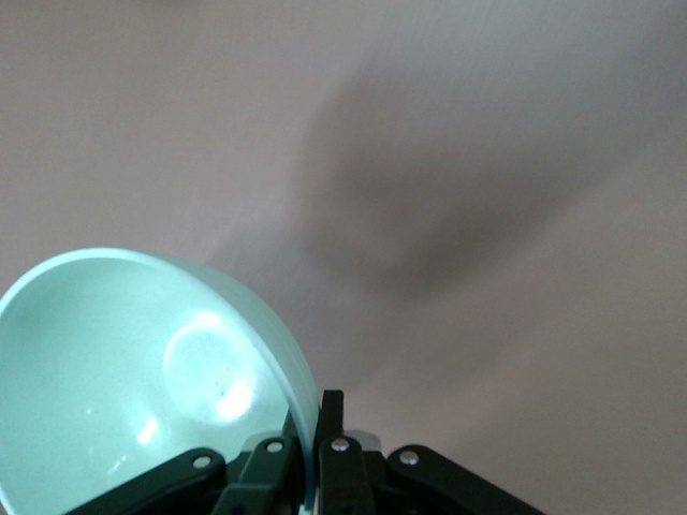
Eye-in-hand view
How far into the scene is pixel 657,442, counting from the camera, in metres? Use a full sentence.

Along the camera's viewing axis, pixel 657,442 is 0.261 metres out.

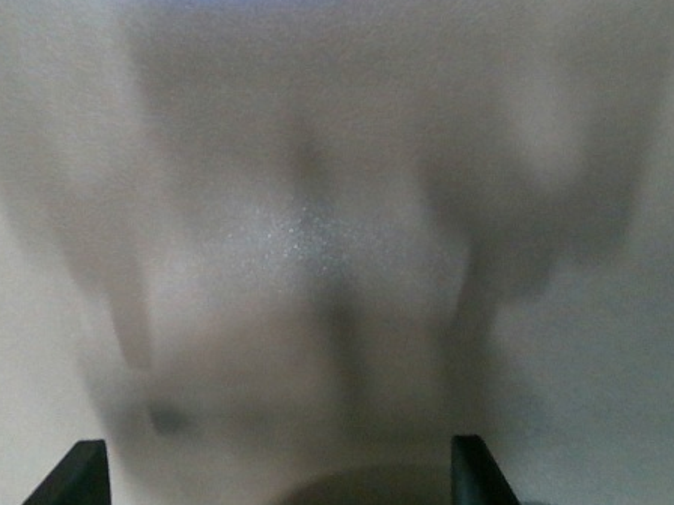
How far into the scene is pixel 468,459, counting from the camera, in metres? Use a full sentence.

Along the camera's viewing axis, pixel 468,459 is 0.137 metres out.

